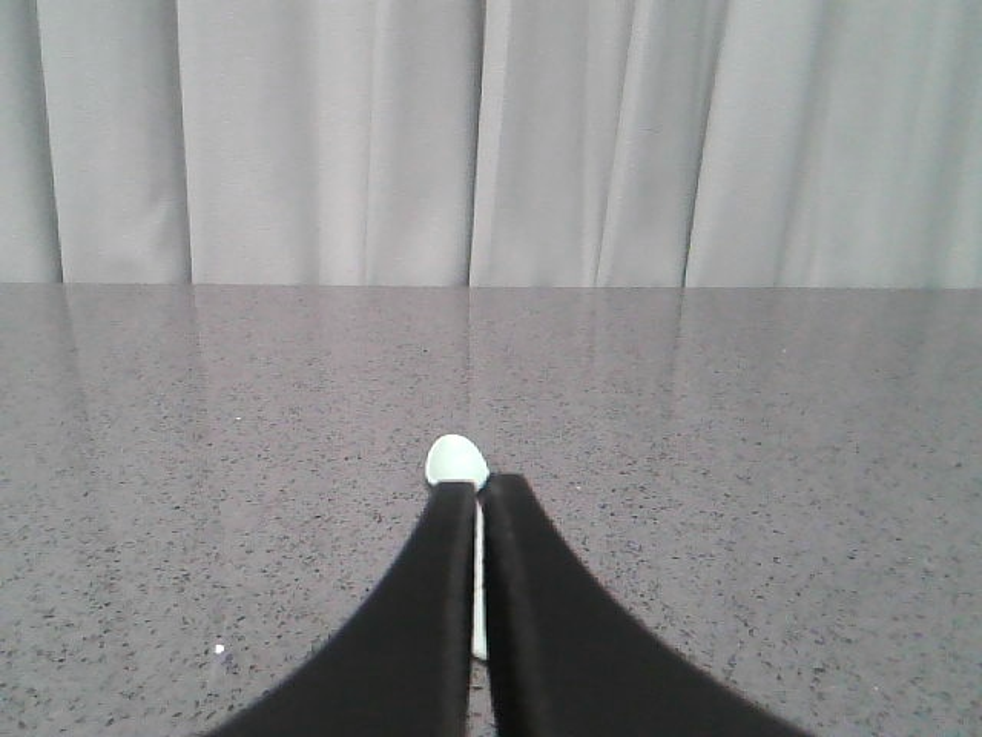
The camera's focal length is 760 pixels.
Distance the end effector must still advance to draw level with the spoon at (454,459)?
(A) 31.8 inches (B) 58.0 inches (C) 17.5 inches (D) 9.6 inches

D

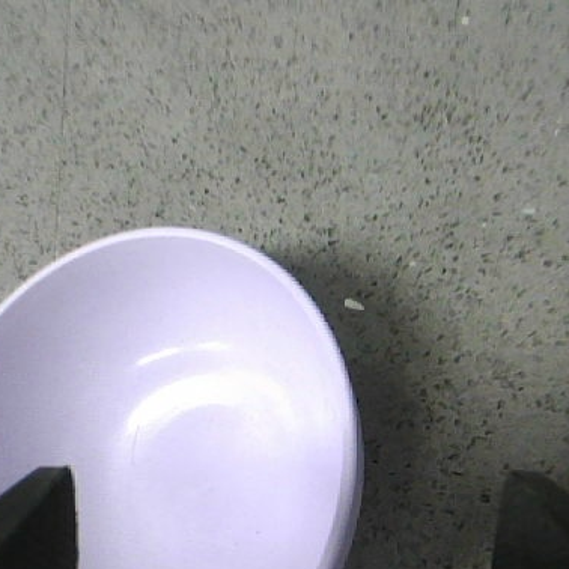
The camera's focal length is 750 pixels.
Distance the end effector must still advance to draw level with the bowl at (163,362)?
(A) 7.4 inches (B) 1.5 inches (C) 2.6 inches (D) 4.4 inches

D

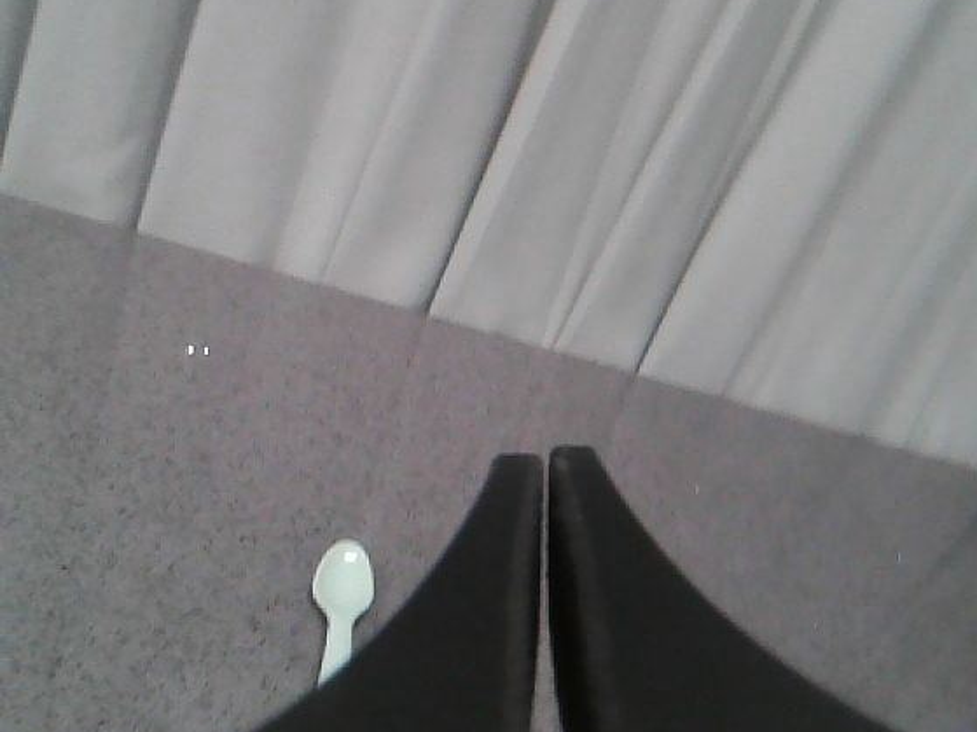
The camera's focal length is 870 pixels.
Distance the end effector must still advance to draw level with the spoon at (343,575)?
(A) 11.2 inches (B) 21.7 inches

A

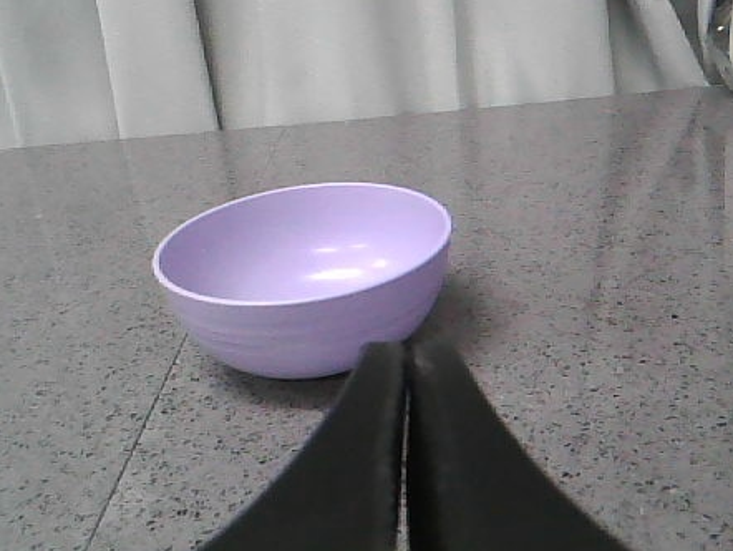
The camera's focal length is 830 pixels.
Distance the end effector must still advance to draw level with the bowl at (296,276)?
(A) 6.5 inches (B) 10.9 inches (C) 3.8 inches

B

